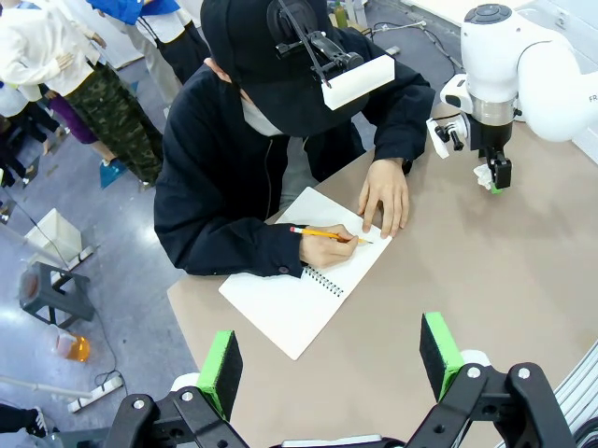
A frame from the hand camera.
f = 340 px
Out of the white spiral-bound notebook seen at <285, 302> and pixel <505, 105>, closest to the camera is pixel <505, 105>.
The depth at the crumpled white paper wad seen at <482, 173> is 55.1cm.
Depth-wise, of the slim yellow pencil seen at <322, 233> and pixel <93, 276>, the nearer is the slim yellow pencil seen at <322, 233>.
